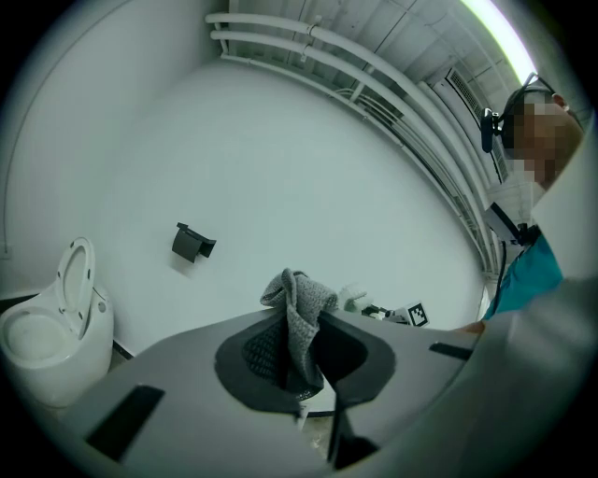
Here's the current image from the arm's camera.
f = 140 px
What's the z-distance of the surface at (180, 176) from the camera?
=> 62.2 cm
Find out if the surface at (366, 265) is farther than 200 cm from the camera
Answer yes or no.
=> no
Let me know whether the surface at (292, 233) is farther from the camera than 200 cm. Answer yes or no.
=> no
How far from the camera would you say the surface at (352, 184) is?
=> 89.7 cm
between the surface at (301, 171) and the surface at (177, 288) which is further from camera
=> the surface at (301, 171)
